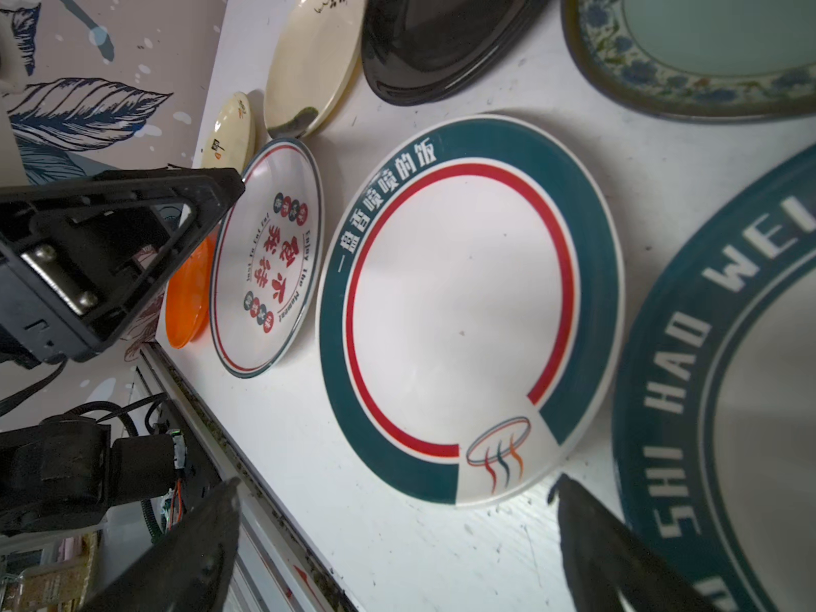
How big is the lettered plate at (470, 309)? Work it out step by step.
True span ≈ 16.7 cm
Opposite edges: (440, 502), (502, 117)
Span in the image = √((502 - 440)² + (502 - 117)²) = 390 px
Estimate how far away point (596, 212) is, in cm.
12.8
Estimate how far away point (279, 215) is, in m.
0.323
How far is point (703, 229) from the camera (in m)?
0.106
